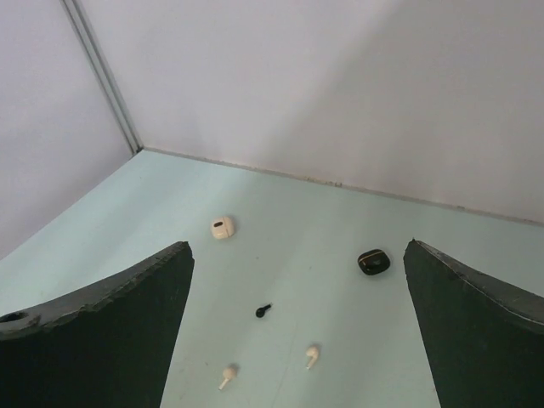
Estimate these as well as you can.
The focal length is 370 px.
Can you tell how far the black bud at (263, 310) is from the camera (mm)? No need to be exact. Return JSON.
Answer:
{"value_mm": 608}
How far is point (266, 104) from where the picture was taken (mm)? No need to be exact. Return JSON.
Answer:
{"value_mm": 812}
Is it the case that point (48, 18) is closer to the camera than point (348, 246)? Return JSON.
Answer:
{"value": false}
How far is point (101, 368) from where the picture was taken (mm)? No need to be exact. Return JSON.
Answer:
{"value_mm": 85}
depth of point (262, 327)
(in mm) No need to be exact. Return JSON.
Answer:
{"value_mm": 589}
